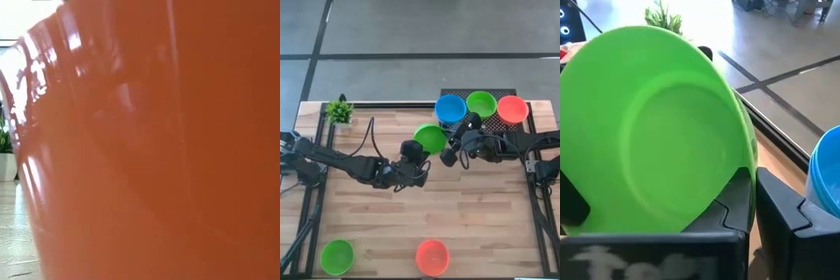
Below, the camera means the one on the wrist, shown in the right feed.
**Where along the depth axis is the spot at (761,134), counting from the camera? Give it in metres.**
Depth: 0.497 metres.

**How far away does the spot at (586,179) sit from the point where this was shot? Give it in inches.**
I'd say 6.3 inches.

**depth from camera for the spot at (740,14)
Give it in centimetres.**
Its depth is about 313.0 centimetres.

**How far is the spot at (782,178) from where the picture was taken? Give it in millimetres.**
That's 426 millimetres.

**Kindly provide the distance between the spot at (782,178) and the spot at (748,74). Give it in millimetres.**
Around 1902 millimetres.

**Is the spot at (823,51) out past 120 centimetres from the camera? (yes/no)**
Yes.

